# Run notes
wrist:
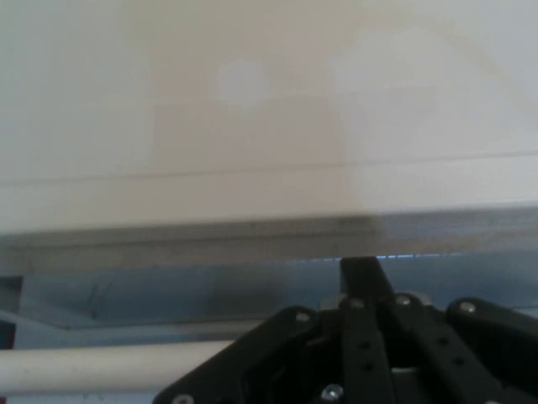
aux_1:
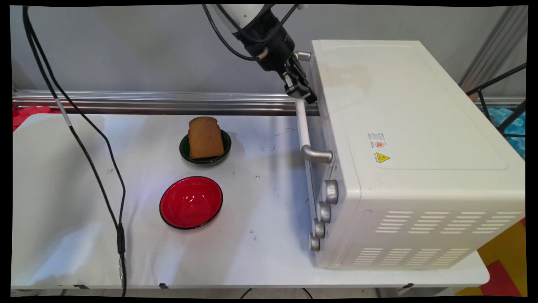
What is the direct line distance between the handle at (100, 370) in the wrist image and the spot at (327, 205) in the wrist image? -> 95 mm
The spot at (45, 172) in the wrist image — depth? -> The camera is 189 mm from the spot at (45, 172) in the wrist image.
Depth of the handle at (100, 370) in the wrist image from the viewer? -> 172 mm from the camera.
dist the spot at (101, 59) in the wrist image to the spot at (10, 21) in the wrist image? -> Approximately 45 mm.
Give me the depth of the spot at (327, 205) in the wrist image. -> About 180 mm.
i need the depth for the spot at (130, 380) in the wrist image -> Depth: 170 mm.
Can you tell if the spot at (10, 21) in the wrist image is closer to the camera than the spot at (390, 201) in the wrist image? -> No
